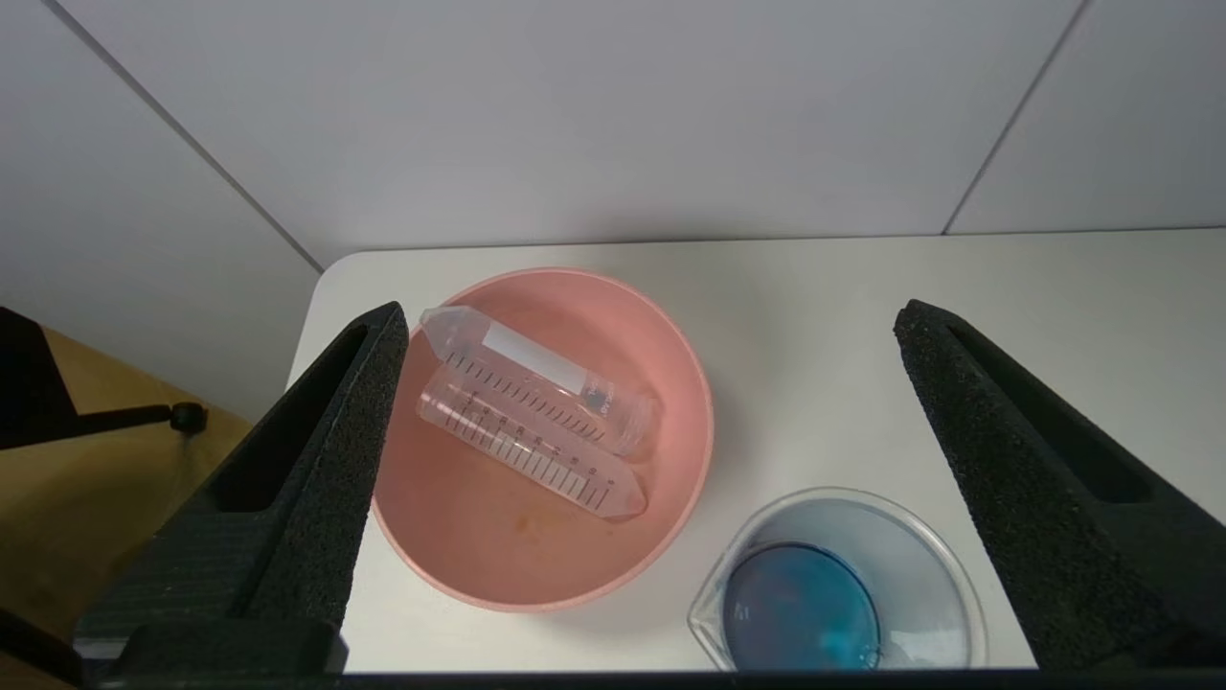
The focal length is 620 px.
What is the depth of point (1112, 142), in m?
0.287
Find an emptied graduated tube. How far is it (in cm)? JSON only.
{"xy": [487, 420], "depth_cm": 28.5}
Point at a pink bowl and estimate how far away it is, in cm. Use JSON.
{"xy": [509, 547], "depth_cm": 29.4}
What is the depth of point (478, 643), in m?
0.300
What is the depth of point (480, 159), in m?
0.317
